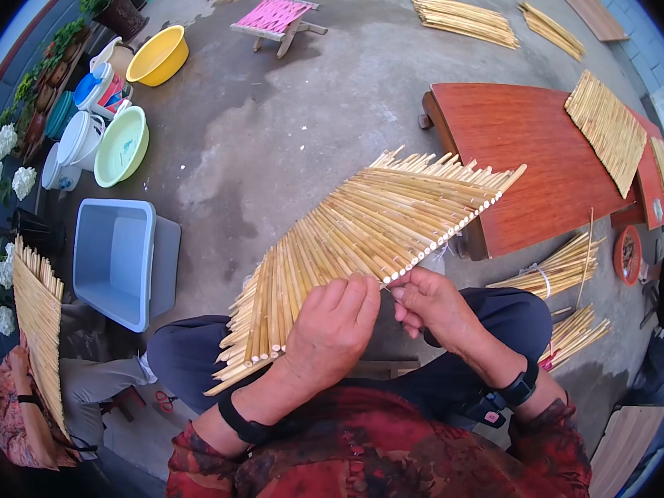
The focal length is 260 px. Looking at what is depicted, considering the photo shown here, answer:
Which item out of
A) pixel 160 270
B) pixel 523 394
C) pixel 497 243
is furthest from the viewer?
pixel 160 270

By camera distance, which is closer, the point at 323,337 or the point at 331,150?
the point at 323,337

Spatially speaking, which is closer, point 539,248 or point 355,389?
point 355,389

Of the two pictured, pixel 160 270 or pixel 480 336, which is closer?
pixel 480 336

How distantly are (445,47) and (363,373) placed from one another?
4.037 feet

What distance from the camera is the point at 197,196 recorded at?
2.557ft

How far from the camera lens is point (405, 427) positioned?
0.721 feet

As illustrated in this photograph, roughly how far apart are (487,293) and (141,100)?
1.506m

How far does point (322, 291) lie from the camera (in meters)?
0.249

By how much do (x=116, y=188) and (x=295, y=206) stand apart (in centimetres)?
87.8

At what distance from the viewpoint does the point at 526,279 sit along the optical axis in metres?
0.580

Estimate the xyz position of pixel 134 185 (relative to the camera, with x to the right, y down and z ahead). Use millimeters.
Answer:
(-839, -269, 820)

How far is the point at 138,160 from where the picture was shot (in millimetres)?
769

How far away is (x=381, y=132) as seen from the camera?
72.5 centimetres

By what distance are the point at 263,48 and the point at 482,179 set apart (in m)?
0.971

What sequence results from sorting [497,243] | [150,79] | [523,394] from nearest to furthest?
[523,394] < [497,243] < [150,79]

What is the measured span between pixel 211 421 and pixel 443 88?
0.800 metres

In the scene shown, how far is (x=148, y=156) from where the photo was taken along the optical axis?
81.5 centimetres

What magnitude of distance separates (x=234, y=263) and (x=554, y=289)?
1013 millimetres

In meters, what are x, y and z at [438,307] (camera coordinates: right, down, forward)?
(0.111, 0.060, 0.245)

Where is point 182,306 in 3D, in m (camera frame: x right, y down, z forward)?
(-0.522, 0.202, 0.771)

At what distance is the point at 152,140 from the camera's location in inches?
32.21

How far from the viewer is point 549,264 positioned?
0.585m
